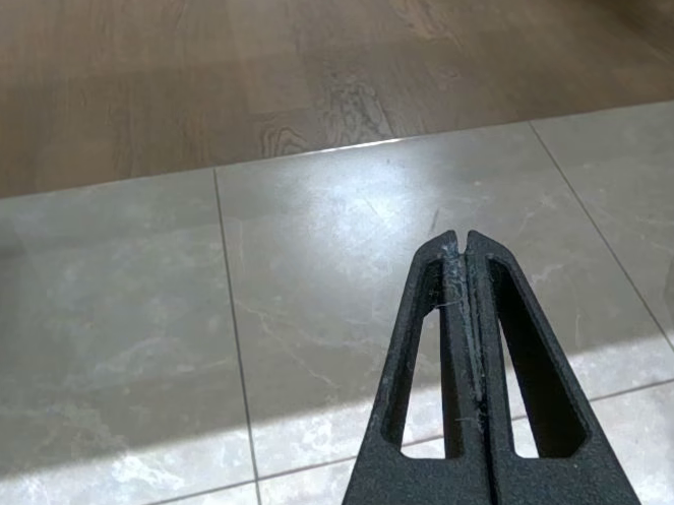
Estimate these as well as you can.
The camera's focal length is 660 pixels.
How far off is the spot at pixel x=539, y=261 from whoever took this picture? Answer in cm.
104

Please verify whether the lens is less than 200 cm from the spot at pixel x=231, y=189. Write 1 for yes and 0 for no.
1

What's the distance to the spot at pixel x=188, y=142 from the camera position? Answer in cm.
134

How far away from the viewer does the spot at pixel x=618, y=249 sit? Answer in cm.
107

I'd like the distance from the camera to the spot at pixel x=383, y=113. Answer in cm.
139

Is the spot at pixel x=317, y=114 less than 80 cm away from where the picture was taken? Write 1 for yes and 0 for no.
0

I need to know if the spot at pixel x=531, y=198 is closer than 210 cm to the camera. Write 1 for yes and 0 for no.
1

